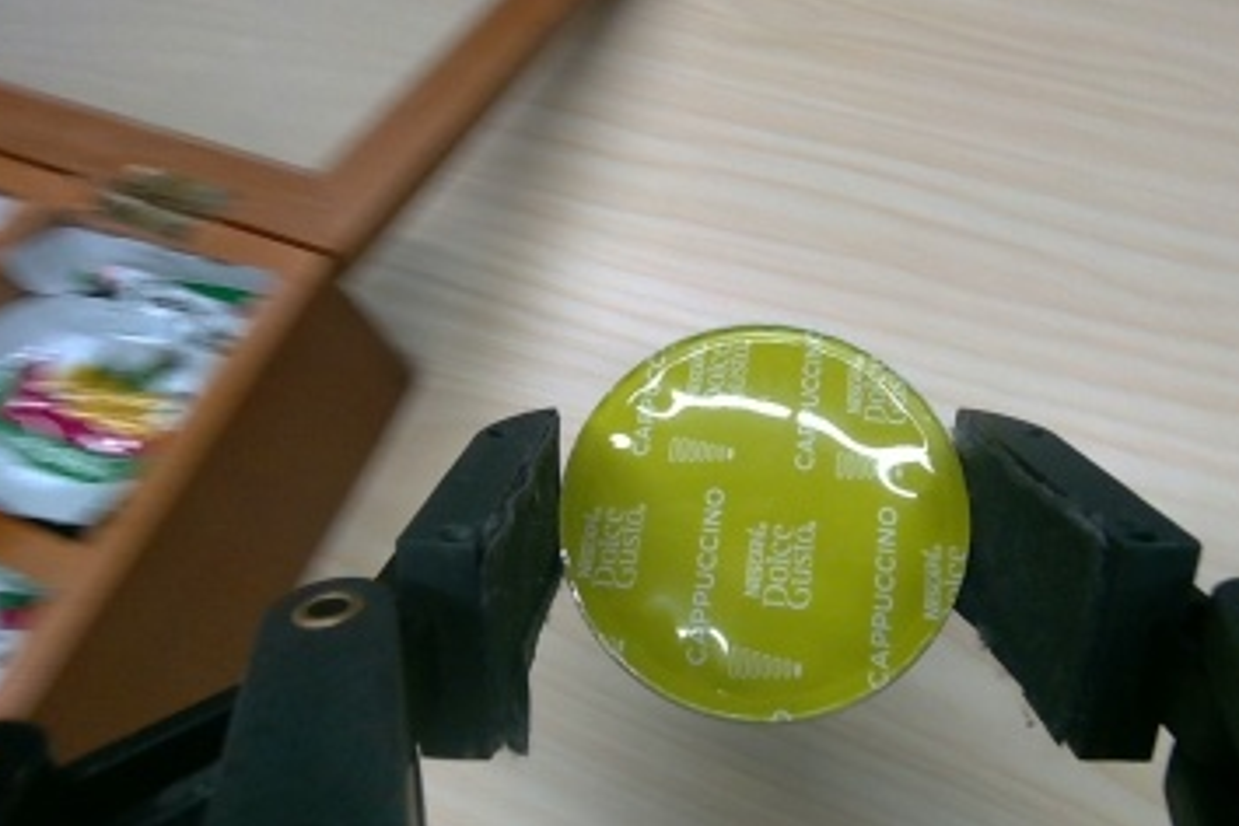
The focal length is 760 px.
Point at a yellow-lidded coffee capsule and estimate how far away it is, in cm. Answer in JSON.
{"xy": [764, 498], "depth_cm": 8.9}
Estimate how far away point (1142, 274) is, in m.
0.192
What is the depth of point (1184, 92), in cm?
21.7
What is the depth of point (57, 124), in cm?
16.9
